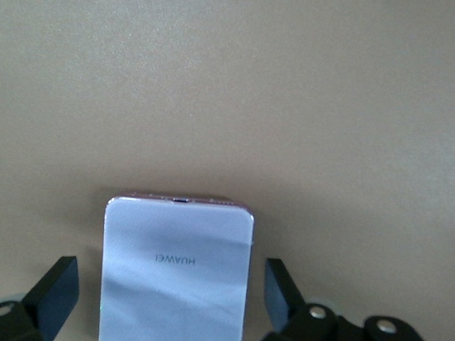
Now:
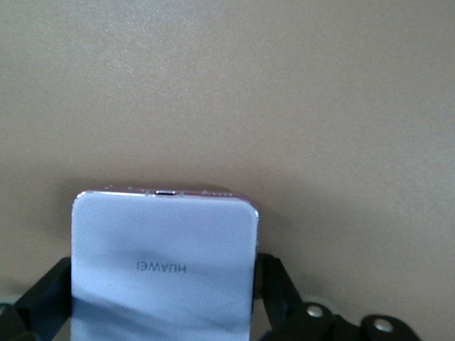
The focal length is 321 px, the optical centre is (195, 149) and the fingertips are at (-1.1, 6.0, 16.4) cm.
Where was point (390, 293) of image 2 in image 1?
[380, 288]
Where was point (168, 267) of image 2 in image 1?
[181, 260]
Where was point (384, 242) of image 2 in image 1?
[373, 242]
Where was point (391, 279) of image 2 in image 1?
[381, 276]
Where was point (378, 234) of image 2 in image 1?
[368, 235]
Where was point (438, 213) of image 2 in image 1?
[427, 214]
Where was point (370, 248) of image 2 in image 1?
[361, 248]
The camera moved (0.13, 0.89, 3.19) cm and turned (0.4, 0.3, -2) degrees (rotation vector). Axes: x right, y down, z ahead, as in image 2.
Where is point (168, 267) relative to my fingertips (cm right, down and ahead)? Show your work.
In image 1: (181, 260)
Lens distortion: small
With the camera's turn undone = (181, 260) rotated by (-0.4, -0.3, 2) degrees = (175, 262)
Shift in x = 175 - 168 = 7 px, too small to triangulate
Depth ≈ 12.5 cm
Right of the camera = (x - centre x) × depth / focal length = (168 - 195) × 12.5 / 321 = -1.1 cm
Down from the camera = (y - centre y) × depth / focal length = (267 - 149) × 12.5 / 321 = 4.6 cm
Offset = (right, down, depth) - fingertips = (-1.1, 4.6, 12.5) - (-1.1, 6.0, 16.4) = (0.0, -1.4, -3.9) cm
If I closed now, would that point be between the fingertips? maybe
